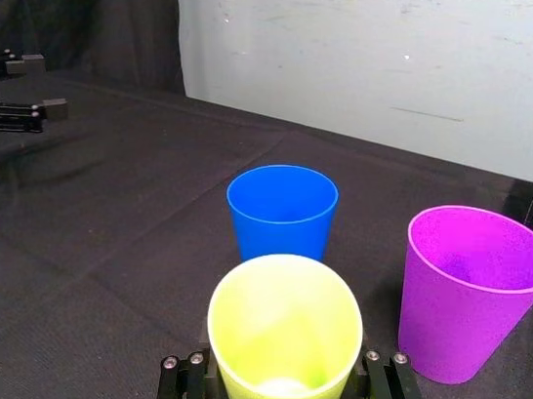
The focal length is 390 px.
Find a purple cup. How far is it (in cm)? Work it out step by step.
Pixel: (468, 294)
Endpoints: (407, 244), (510, 331)
Size in pixels = √((510 - 407)² + (331 - 244)²) = 135 px
Physical size ≈ 6.0 cm
Depth = focal length × physical size / size in pixels = 390 × 6.0 / 135 = 17.3 cm
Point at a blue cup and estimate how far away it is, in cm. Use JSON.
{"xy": [281, 215], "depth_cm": 26.9}
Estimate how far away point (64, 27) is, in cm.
75.6
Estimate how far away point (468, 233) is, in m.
0.210
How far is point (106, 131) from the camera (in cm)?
51.1
